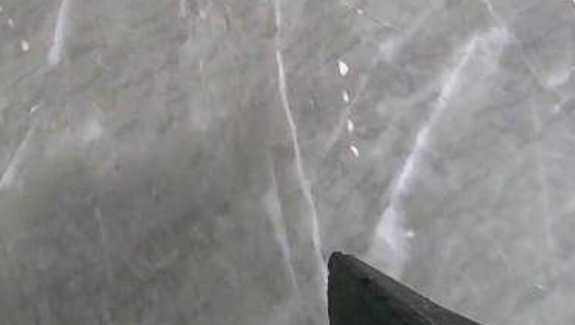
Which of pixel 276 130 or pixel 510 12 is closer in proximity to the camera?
pixel 276 130

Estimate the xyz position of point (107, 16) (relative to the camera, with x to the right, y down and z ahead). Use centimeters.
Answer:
(-6.1, -5.0, 21.9)

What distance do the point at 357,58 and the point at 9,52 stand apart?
4.80 inches

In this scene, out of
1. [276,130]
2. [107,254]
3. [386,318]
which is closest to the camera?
[386,318]

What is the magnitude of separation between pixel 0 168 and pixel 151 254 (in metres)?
0.06

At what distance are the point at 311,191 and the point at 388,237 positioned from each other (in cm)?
3.2

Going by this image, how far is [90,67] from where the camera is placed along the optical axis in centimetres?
21.4

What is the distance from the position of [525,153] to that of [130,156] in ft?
0.48

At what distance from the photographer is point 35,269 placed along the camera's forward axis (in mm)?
199

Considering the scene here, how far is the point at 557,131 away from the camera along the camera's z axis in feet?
0.89

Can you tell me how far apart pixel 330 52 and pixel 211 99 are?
4.8 centimetres

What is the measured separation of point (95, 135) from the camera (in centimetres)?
21.2

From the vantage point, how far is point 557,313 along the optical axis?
25.9 centimetres

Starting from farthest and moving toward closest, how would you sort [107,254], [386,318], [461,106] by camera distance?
[461,106] → [107,254] → [386,318]

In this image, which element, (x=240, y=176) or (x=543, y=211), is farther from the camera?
(x=543, y=211)

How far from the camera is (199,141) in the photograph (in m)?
0.22

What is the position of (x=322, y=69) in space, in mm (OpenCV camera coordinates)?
(11, -33, 242)

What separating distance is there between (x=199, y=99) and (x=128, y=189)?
0.04m

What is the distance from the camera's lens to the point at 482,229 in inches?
9.98

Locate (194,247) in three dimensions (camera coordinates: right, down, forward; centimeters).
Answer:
(-3.1, 2.8, 21.7)

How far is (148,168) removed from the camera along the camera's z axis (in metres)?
0.22

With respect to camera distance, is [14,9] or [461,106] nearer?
[14,9]

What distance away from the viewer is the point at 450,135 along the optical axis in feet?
0.84
